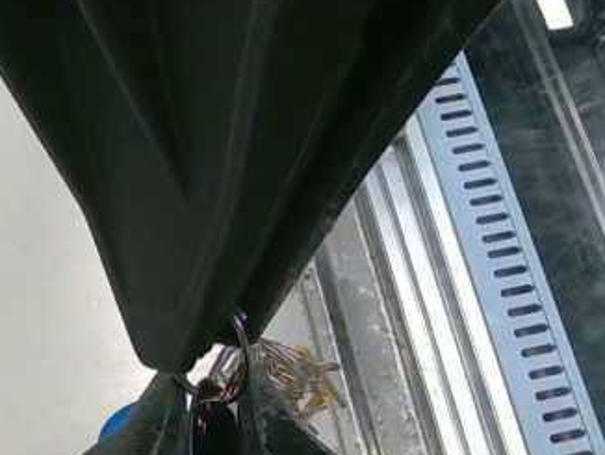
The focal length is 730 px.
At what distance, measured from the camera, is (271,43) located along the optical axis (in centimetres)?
7.0

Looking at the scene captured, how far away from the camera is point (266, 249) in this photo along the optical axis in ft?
0.36

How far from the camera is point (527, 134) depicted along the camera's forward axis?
1.409 feet

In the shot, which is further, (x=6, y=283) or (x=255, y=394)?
(x=6, y=283)

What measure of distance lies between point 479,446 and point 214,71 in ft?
1.05

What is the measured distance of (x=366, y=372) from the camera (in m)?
0.37

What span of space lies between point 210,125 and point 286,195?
0.02m

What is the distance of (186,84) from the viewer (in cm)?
8.8

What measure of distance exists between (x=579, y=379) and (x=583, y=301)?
42mm

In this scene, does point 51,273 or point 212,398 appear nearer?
point 212,398

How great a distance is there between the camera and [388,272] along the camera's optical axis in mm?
393

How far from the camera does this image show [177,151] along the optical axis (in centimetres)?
9.2

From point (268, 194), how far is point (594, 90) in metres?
0.40

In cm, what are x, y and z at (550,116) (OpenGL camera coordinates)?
(13.8, 6.2, -43.5)

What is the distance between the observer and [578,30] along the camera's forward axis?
0.46m

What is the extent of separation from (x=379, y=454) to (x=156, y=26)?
30.5 centimetres

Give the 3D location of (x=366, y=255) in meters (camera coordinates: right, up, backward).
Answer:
(0.033, -0.015, -0.396)

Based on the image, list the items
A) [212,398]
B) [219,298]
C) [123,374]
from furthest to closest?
[123,374]
[212,398]
[219,298]

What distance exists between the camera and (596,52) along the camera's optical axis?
1.487ft

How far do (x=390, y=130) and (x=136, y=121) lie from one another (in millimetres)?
34

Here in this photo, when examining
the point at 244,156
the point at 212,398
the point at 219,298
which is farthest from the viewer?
the point at 212,398

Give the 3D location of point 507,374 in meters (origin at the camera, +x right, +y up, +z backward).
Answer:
(0.103, -0.075, -0.376)

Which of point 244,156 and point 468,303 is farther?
point 468,303
